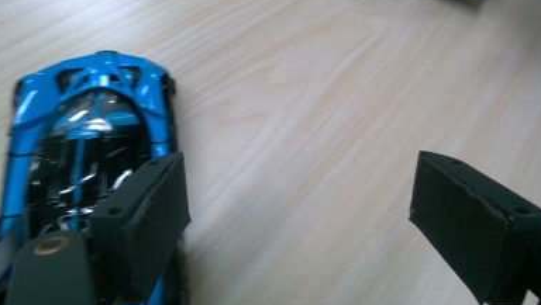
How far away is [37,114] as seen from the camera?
131 millimetres

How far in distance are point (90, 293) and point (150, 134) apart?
9.1 cm

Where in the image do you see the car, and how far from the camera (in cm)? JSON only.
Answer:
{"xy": [86, 172], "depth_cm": 11.9}

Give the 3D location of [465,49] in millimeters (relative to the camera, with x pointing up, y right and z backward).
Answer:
(79, 149, -232)

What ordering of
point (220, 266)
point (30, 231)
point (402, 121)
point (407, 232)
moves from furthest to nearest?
point (402, 121) → point (407, 232) → point (220, 266) → point (30, 231)

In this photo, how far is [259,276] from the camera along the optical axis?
0.139 m

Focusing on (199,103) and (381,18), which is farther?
(381,18)

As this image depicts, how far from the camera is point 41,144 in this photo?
0.124m

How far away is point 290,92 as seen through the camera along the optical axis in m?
0.187

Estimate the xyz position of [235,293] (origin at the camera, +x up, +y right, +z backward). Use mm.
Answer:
(-62, -15, -134)

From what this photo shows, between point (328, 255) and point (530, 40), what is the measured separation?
0.840 feet

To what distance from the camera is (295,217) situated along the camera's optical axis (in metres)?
0.153

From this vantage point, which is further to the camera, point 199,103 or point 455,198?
point 199,103

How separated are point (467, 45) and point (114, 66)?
24.7 cm

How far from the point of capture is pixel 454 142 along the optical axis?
0.189 m

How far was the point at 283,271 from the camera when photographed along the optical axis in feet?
0.462

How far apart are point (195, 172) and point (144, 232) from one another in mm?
87

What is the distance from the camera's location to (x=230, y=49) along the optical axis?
19.5 centimetres
